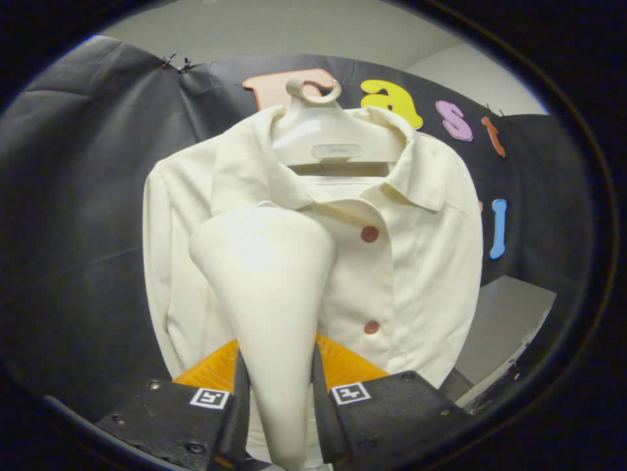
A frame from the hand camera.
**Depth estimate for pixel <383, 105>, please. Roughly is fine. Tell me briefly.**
About 20 inches from the camera.

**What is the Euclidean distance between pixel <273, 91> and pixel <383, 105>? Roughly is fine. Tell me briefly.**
I get 13 inches.

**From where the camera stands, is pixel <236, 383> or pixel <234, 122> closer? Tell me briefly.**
That's pixel <236, 383>.

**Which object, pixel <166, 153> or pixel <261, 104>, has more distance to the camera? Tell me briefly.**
Pixel <261, 104>, it's more distant.

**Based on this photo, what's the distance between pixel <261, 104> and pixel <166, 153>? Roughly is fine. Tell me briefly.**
About 11 inches, straight-line.

